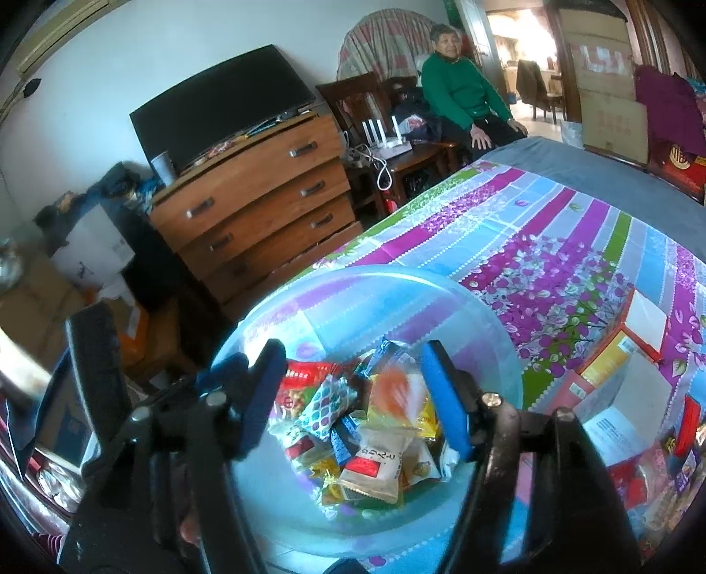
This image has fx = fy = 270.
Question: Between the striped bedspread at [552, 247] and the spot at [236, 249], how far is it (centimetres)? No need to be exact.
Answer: 105 centimetres.

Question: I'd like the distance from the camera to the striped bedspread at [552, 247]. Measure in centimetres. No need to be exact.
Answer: 44 centimetres.

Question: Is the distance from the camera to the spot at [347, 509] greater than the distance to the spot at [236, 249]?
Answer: No.

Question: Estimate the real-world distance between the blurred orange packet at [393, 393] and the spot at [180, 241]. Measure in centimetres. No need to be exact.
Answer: 91 centimetres.

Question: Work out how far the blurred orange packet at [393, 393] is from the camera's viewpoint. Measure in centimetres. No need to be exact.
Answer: 28 centimetres.

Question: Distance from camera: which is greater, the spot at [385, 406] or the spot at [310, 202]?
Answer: The spot at [310, 202].

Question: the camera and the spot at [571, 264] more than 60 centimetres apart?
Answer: No.

